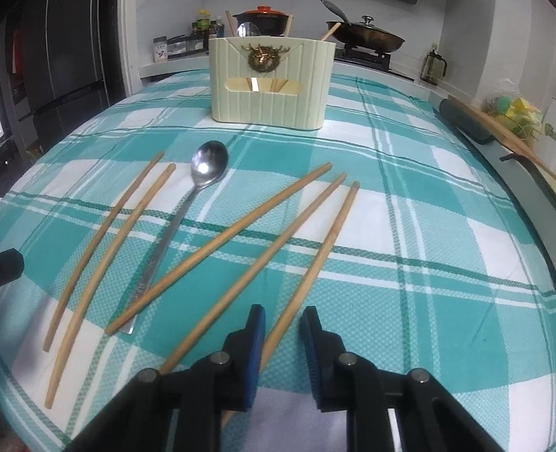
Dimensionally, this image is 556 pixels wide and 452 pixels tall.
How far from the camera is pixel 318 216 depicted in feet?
0.60

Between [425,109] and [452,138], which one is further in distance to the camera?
[425,109]

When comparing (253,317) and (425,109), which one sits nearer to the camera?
(253,317)

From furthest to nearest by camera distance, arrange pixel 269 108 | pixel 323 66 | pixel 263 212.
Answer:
pixel 269 108, pixel 323 66, pixel 263 212

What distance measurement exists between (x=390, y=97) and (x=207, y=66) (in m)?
0.58

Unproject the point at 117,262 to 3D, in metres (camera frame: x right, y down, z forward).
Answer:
(-0.113, 0.023, 0.141)

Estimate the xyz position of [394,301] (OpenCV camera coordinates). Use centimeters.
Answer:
(7.3, 4.6, 13.3)

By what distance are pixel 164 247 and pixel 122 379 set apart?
3.60 inches

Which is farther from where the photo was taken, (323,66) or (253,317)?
(323,66)

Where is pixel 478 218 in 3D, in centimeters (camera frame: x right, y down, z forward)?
(22.6, -1.5, 20.2)

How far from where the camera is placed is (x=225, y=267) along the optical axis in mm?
145

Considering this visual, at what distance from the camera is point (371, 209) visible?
194 millimetres

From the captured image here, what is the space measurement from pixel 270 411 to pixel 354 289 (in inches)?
3.42

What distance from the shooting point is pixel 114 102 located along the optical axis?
70.9cm

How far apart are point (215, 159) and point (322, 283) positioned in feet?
0.46

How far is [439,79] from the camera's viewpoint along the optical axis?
80.9 cm

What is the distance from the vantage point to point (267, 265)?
0.488 ft

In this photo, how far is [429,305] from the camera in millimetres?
130

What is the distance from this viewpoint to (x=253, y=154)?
0.797 feet

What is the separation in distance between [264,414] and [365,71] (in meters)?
0.81

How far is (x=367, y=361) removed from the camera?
0.222 feet

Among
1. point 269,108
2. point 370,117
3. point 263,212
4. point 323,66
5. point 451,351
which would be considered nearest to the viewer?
point 451,351

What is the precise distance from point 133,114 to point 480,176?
62.6cm
